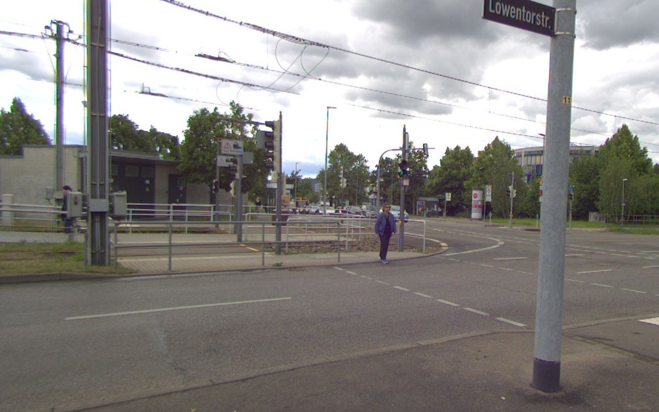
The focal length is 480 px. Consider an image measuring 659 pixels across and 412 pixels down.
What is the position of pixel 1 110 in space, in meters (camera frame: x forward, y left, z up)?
(43.01, 26.58, 7.51)

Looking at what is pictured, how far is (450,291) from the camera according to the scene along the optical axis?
8005 mm

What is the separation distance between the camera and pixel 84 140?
10.3 m

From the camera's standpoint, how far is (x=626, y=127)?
60808mm

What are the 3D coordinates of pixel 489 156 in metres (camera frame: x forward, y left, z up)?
(70.35, -24.16, 7.12)

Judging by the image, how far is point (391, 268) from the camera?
1079 centimetres

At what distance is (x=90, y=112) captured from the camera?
34.2 feet

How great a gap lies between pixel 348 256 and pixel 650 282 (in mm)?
7002

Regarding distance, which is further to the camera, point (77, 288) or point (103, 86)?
point (103, 86)

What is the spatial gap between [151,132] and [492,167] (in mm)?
41718

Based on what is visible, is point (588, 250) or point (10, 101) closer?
point (588, 250)

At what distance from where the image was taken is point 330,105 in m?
35.8

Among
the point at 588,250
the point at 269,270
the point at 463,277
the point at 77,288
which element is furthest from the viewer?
the point at 588,250

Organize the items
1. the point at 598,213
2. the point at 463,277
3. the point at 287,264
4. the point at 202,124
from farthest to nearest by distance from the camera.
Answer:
the point at 598,213, the point at 202,124, the point at 287,264, the point at 463,277

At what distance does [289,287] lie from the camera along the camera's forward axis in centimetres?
839

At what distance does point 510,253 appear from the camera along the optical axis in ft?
47.5

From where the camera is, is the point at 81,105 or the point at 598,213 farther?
the point at 598,213

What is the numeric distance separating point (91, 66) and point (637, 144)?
69173 millimetres

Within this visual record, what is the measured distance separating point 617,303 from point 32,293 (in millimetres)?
8787

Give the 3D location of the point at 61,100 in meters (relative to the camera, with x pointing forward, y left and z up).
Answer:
(22.37, 11.43, 4.37)

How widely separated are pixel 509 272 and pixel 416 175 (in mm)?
64986

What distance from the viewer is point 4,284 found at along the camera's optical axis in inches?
334

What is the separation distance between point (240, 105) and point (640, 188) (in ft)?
144
